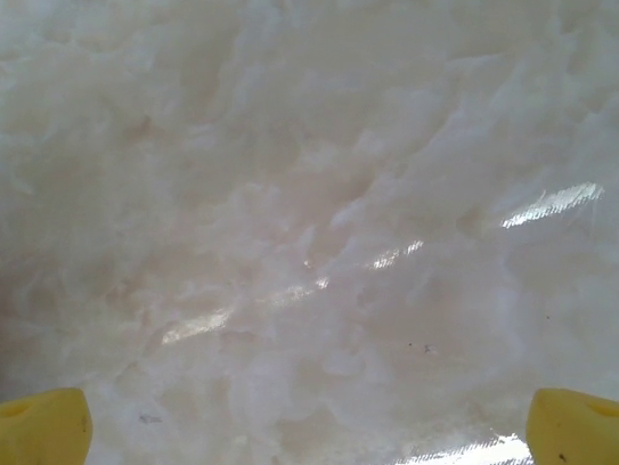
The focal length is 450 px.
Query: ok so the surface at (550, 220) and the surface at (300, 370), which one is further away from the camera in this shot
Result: The surface at (300, 370)
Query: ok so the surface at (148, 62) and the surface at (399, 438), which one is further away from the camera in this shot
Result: The surface at (148, 62)
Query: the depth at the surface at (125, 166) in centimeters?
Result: Around 23.7 cm
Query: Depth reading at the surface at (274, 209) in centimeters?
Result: Around 21.5 cm
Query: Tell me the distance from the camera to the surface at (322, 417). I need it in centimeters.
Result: Around 20.9 cm
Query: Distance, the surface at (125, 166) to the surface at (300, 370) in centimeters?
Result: Around 13.9 cm
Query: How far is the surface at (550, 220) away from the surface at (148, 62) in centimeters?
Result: Around 20.7 cm
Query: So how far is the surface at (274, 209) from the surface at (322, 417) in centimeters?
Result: Around 10.1 cm
